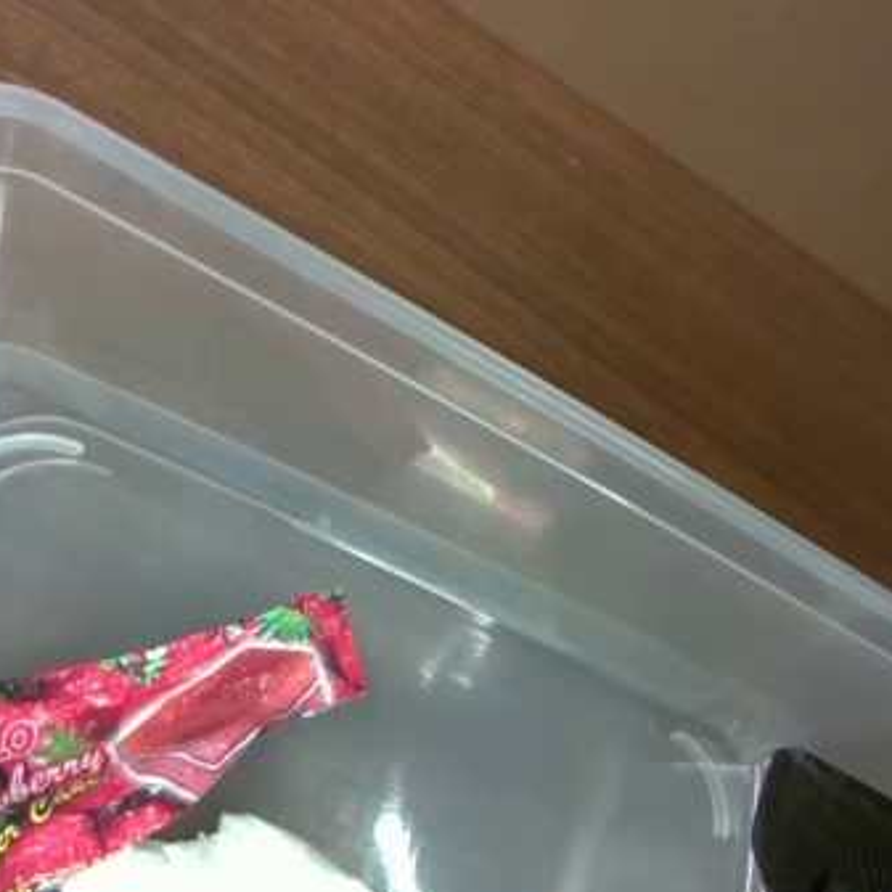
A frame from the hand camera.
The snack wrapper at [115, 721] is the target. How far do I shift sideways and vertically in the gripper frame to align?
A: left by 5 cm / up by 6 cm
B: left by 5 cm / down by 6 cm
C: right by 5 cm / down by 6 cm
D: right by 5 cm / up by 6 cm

B

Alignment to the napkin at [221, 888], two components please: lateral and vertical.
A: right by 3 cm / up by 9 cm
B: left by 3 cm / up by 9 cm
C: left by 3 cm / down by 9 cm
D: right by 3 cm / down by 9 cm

C

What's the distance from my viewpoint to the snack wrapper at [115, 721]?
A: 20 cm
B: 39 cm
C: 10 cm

A

